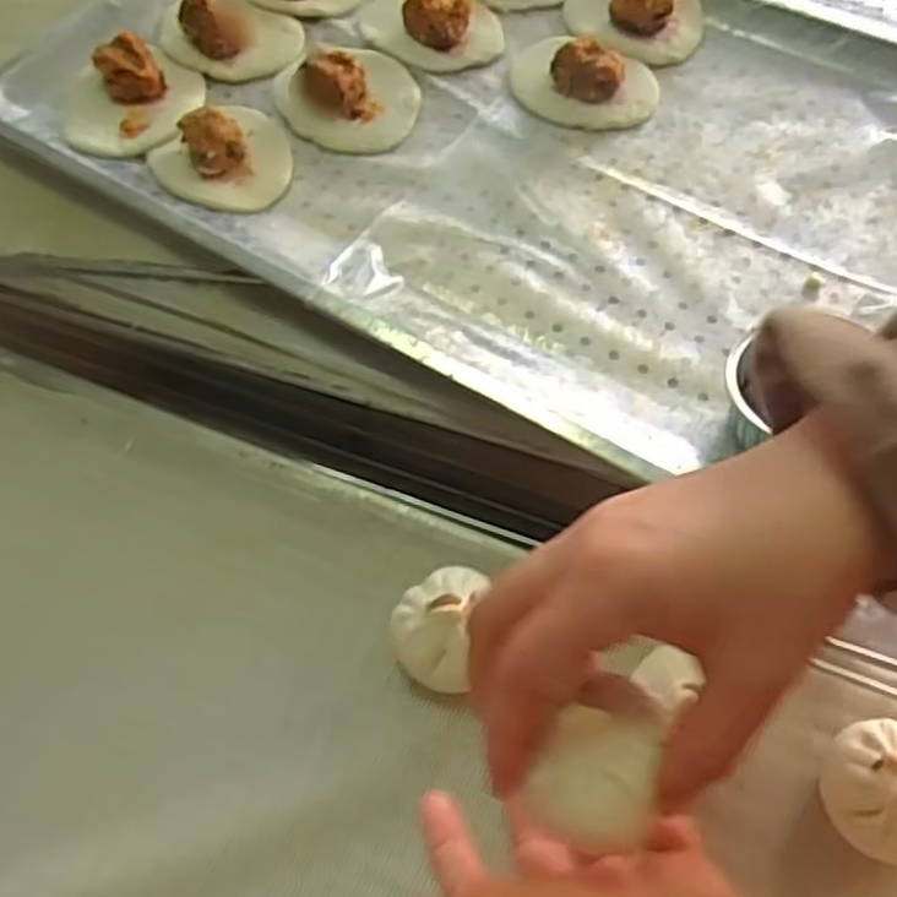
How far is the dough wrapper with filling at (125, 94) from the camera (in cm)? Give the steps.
Opposite edges: (153, 45), (85, 153)
True size ≈ 7.9 cm
Size in pixels = sqrt((153 - 85)^2 + (153 - 45)^2) = 128 px
Focal length ≈ 840 px
Distance = focal length * true size / size in pixels = 840 * 7.9 / 128 = 51.8 cm
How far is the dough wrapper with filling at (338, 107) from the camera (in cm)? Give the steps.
Opposite edges: (273, 99), (421, 99)
True size ≈ 9.4 cm
Size in pixels = 421 - 273 = 148 px
Distance = focal length * true size / size in pixels = 840 * 9.4 / 148 = 53.4 cm
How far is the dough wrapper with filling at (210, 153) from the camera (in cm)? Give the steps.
Opposite edges: (146, 159), (293, 159)
True size ≈ 8.9 cm
Size in pixels = 293 - 146 = 147 px
Distance = focal length * true size / size in pixels = 840 * 8.9 / 147 = 50.9 cm
